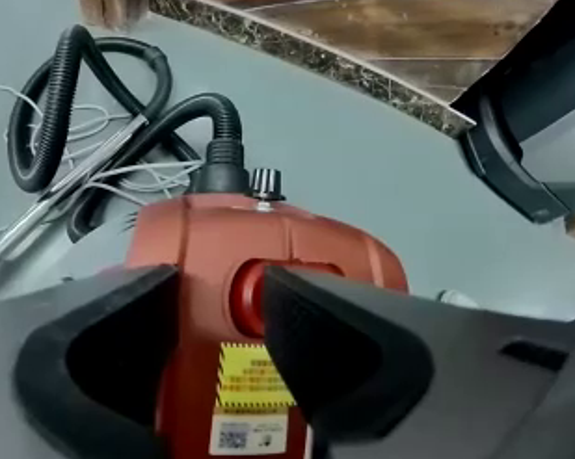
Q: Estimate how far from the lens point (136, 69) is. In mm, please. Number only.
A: 536
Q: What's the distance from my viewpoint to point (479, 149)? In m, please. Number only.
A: 0.843
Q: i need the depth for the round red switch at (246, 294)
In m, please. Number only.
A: 0.138
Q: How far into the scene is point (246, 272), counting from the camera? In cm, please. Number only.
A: 14.0
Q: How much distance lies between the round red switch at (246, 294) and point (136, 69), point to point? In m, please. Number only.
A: 0.667
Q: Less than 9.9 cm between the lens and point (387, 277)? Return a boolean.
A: False
